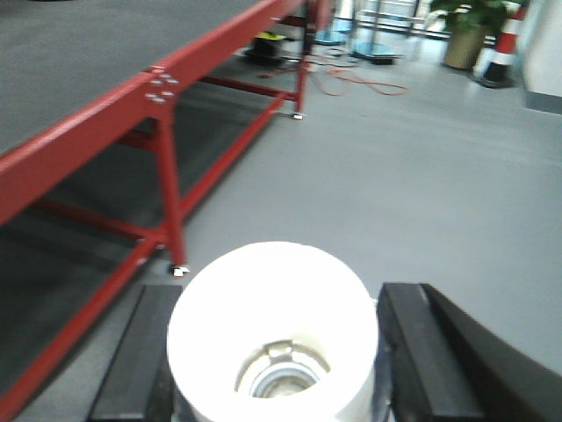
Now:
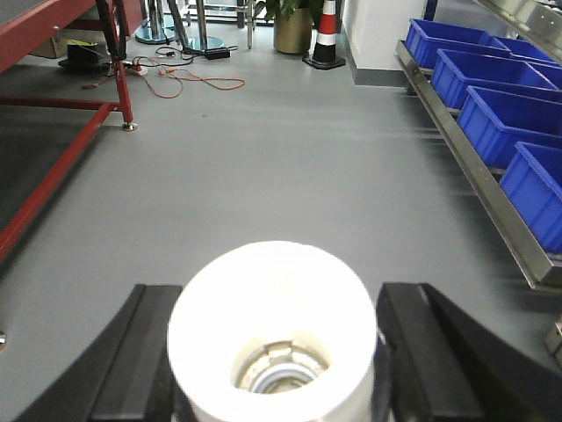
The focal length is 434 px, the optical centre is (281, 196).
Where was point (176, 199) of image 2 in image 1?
[330, 184]
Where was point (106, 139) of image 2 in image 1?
[277, 123]
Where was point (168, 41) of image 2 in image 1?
[338, 44]
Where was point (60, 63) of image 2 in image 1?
[245, 53]
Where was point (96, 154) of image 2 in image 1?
[267, 134]
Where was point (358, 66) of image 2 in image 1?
[532, 89]
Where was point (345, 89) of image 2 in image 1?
[512, 110]
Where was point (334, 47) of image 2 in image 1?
[506, 68]
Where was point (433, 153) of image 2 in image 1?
out of view
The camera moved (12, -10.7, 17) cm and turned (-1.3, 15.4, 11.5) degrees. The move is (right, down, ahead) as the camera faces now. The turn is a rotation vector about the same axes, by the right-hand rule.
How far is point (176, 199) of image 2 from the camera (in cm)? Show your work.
In image 1: (330, 184)
Lens distortion: small
With the camera's turn undone = (330, 184) rotated by (1.3, -15.4, -11.5) degrees = (209, 176)
Disparity in x = 209 - 176 = 33 px
Pixels from centre = 209 - 281 = -72 px
Depth = (focal length × move right - pixels from centre × move ahead) / disparity = (434 × 12 - (-72) × 17) / 33 = (5208 - (-1224)) / 33 = 6432 / 33 = 194.9 cm
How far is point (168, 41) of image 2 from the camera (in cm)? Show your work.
In image 1: (338, 44)
Lens distortion: small
With the camera's turn undone = (338, 44) rotated by (1.3, -15.4, -11.5) degrees = (188, 35)
Disparity in x = 188 - 168 = 20 px
Pixels from centre = 188 - 281 = -93 px
Depth = (focal length × move right - pixels from centre × move ahead) / disparity = (434 × 12 - (-93) × 17) / 20 = (5208 - (-1581)) / 20 = 6789 / 20 = 339.4 cm
